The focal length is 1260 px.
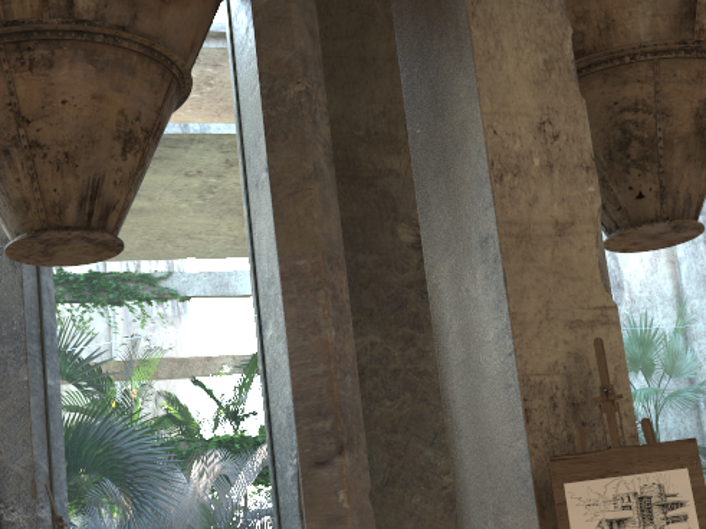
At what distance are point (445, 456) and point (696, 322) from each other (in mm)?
46012

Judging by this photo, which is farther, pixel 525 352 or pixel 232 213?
pixel 232 213

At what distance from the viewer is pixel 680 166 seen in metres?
10.0

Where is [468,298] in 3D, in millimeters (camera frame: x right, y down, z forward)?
(634, 190, 6957)

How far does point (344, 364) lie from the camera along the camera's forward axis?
25.3ft

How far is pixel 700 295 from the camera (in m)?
55.1

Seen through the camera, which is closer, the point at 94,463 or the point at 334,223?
the point at 334,223

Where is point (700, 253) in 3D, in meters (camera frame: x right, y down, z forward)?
(15.37, -0.45, 55.83)

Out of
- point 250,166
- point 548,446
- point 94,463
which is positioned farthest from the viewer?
point 94,463

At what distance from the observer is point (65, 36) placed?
27.8ft

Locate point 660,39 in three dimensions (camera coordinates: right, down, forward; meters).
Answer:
(2.37, -1.72, 9.83)

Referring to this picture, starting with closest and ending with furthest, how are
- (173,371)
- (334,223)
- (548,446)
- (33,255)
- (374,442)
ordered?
1. (548,446)
2. (334,223)
3. (33,255)
4. (374,442)
5. (173,371)

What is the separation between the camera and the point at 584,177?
268 inches

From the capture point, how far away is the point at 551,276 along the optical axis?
656cm

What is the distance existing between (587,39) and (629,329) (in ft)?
148

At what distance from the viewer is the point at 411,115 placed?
7745 mm

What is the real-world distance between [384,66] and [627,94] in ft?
6.77

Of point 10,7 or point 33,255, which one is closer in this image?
point 10,7

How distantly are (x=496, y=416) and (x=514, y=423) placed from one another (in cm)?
22

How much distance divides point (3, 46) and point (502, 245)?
12.6ft

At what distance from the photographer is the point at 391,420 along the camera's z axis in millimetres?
9980

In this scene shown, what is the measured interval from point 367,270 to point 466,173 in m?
3.29

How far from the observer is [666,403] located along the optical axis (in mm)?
49706
